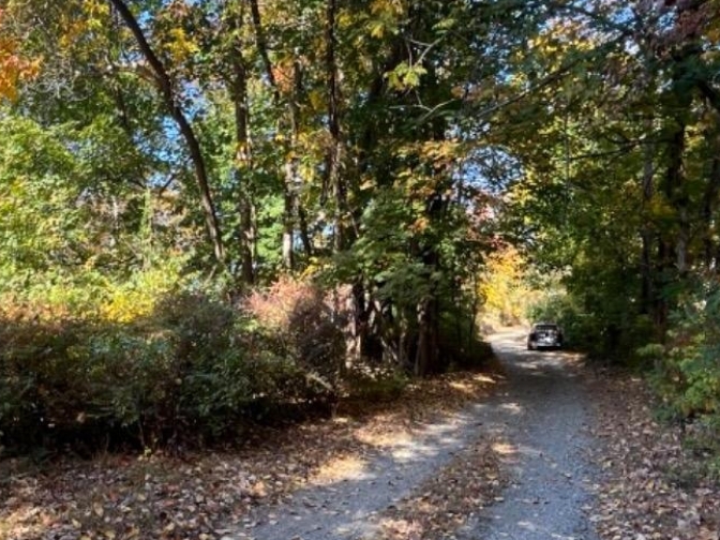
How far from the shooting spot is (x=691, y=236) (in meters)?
15.3

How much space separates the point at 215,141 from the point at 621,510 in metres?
10.7

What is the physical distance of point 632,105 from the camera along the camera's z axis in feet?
25.9

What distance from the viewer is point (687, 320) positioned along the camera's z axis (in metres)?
9.88

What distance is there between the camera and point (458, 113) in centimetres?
920

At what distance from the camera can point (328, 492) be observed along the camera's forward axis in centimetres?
652

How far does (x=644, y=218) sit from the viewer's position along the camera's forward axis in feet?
55.7

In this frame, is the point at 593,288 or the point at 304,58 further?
the point at 593,288

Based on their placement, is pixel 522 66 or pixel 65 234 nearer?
pixel 522 66

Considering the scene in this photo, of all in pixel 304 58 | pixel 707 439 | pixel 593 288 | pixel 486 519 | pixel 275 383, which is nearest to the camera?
pixel 486 519

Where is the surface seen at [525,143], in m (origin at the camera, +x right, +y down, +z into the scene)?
(2.67, -2.09, 12.26)

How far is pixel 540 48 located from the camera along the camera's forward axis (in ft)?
26.1

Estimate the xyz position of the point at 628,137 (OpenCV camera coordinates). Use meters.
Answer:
(4.62, -2.28, 13.19)

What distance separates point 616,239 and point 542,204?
256 inches

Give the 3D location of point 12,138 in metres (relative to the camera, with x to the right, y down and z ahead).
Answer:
(-7.74, -2.90, 13.98)

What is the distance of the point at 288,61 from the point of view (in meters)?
12.8

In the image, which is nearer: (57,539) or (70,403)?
(57,539)

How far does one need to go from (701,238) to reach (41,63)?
1319 centimetres

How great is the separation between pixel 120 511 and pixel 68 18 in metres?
9.49

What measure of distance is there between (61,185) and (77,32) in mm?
3674

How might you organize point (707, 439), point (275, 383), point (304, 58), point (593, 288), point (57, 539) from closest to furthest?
1. point (57, 539)
2. point (707, 439)
3. point (275, 383)
4. point (304, 58)
5. point (593, 288)

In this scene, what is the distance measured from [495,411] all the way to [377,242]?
367 cm

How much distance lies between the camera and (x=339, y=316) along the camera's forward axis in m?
11.3
